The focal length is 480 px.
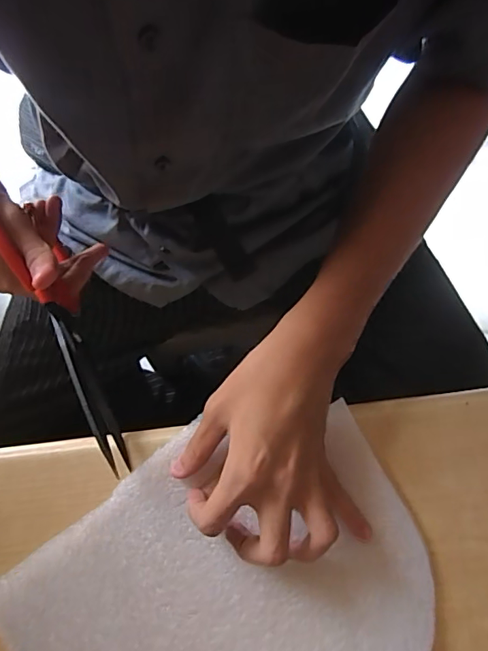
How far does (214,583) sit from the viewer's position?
324mm

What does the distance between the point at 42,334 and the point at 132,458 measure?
0.269 m

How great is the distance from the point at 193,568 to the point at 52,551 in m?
0.094

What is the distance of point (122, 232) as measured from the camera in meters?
0.469

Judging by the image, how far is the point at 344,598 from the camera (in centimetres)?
32.0

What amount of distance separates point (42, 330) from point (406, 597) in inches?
17.28

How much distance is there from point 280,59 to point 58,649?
37.8 centimetres

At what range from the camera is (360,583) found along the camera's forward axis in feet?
1.050

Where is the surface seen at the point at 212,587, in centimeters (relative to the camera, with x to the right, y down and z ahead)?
(-2.1, 17.1, 32.4)

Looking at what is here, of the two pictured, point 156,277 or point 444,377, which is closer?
point 156,277

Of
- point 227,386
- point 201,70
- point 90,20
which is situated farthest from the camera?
point 227,386

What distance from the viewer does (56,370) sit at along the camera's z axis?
57.5cm

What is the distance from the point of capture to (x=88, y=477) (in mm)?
340

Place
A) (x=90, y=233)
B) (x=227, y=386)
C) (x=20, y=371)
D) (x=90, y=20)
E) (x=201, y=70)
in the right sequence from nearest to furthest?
(x=90, y=20) → (x=201, y=70) → (x=227, y=386) → (x=90, y=233) → (x=20, y=371)

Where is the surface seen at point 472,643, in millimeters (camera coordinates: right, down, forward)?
(149, 207, 319)

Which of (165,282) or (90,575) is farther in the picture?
(165,282)

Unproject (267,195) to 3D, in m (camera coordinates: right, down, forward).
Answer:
(0.022, -0.124, 0.446)

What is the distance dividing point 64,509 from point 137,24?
0.300 metres

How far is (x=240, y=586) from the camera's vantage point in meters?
0.323

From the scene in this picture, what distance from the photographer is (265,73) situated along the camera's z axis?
253 mm

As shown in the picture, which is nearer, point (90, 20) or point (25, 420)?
point (90, 20)

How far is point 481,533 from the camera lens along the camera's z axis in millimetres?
332

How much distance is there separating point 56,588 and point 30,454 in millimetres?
88
